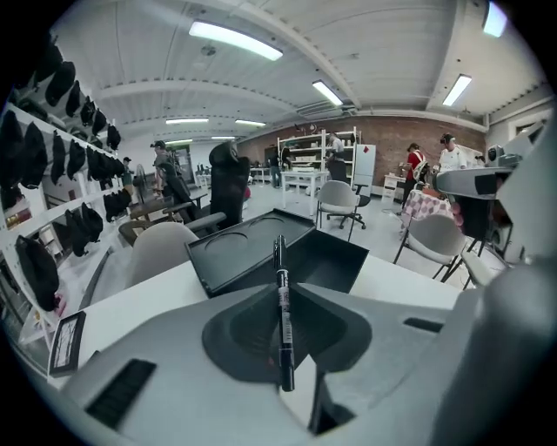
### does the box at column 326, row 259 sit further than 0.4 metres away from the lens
no

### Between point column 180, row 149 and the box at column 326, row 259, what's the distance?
approximately 6.45 metres

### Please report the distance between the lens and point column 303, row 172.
approximately 2.37 metres

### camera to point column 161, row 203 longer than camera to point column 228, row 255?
yes

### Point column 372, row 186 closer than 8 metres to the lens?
yes

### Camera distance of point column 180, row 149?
approximately 4.19 metres

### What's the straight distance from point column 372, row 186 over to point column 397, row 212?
approximately 1.42 metres

